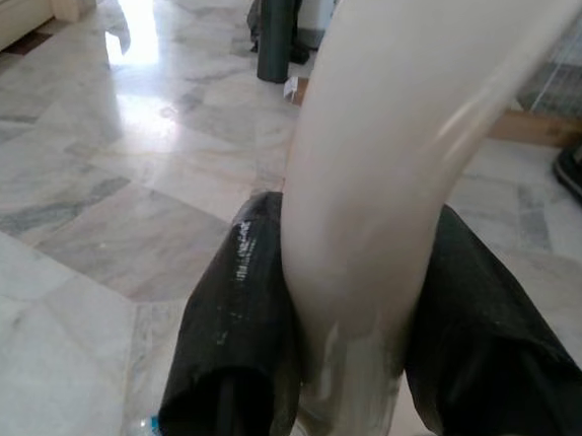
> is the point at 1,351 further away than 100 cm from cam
no
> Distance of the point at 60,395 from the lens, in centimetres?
roughly 71.2 cm
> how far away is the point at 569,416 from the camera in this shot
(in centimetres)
roughly 8.7 cm
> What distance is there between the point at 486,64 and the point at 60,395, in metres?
roughly 0.835 m
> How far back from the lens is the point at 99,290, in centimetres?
roughly 86.2 cm
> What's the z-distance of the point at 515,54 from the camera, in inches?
roughly 4.0 in
